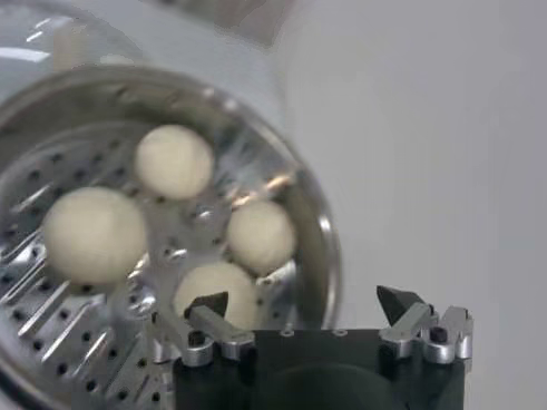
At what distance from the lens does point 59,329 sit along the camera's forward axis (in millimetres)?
269

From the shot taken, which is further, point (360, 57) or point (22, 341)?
point (360, 57)

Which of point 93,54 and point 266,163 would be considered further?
point 93,54

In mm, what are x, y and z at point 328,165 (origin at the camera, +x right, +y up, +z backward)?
(99, 71, -661)

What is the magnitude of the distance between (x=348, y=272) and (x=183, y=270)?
328 mm

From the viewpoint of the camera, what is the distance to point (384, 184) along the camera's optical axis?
55.3 cm

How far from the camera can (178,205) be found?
1.208 ft

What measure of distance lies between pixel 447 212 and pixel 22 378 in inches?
18.06

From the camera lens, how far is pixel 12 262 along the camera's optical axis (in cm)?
27.4

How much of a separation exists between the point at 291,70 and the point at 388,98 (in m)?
0.292

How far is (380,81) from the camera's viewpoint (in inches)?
23.07

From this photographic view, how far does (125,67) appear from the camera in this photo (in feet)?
1.050

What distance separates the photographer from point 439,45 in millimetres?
506

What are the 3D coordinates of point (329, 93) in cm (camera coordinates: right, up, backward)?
(10.5, 20.9, -68.4)

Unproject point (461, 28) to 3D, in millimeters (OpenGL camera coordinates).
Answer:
(252, 236, -481)

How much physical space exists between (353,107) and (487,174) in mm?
266

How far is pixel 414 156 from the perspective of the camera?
51.5 cm

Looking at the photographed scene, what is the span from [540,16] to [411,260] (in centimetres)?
32.5

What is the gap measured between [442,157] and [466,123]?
51mm

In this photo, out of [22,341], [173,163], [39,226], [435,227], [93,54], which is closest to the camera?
[22,341]

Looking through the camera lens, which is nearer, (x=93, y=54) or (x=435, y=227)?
(x=435, y=227)

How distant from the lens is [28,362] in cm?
25.0

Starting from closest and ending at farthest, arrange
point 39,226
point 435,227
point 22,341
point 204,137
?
point 22,341 → point 39,226 → point 204,137 → point 435,227
